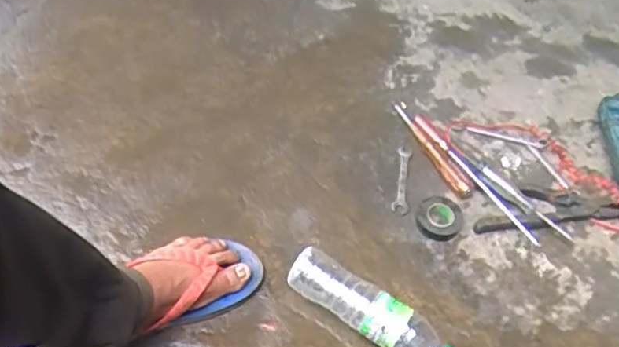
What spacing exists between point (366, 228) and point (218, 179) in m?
0.224

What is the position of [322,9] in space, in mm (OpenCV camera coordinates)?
(24, -313, 1095)

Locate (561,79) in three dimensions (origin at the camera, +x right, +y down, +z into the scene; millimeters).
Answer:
(448, -167, 1022)

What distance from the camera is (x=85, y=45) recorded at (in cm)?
99.4

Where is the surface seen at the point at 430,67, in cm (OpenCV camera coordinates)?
(21.5, -18.8, 102.1)

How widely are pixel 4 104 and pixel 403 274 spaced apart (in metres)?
0.652

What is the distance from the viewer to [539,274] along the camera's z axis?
0.789 m

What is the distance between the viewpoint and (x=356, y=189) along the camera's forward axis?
84.6 cm

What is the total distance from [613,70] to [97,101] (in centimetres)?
89.2

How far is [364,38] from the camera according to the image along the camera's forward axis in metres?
1.044

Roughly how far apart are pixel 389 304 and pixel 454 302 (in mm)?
112

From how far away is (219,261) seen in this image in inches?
28.85

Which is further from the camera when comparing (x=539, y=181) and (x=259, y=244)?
(x=539, y=181)

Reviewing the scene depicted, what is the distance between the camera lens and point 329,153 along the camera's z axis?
0.882 metres

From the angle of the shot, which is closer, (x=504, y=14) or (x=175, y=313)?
(x=175, y=313)

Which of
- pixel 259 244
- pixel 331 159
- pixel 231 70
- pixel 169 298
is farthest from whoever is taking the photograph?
pixel 231 70

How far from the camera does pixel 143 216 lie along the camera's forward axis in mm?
791

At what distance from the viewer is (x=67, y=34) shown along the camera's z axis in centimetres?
100.6

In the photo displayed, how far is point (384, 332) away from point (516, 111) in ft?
1.588

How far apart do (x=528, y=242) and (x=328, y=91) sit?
39.5 centimetres

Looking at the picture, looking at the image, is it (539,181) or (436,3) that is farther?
(436,3)

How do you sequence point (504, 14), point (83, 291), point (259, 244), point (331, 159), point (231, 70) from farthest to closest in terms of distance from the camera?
point (504, 14) → point (231, 70) → point (331, 159) → point (259, 244) → point (83, 291)

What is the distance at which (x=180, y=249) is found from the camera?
732mm
